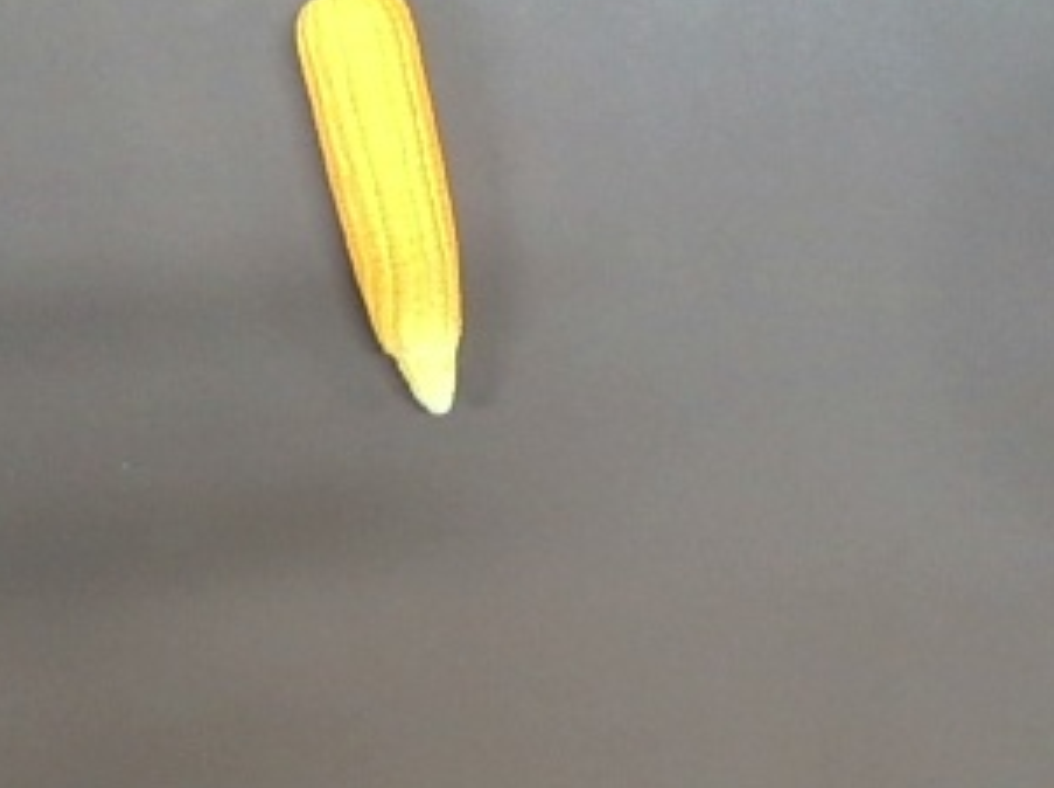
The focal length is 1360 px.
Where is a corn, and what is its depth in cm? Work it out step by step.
Pixel: (376, 138)
Opposite edges: (329, 176), (439, 152)
Span in pixels = √((439 − 329)² + (176 − 152)²) = 113 px
Physical span ≈ 4.6 cm
Distance = focal length × physical span ÷ span in pixels = 1360 × 4.6 ÷ 113 = 55.4 cm
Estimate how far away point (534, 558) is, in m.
0.620
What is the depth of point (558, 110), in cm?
57.2
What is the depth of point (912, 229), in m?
0.576
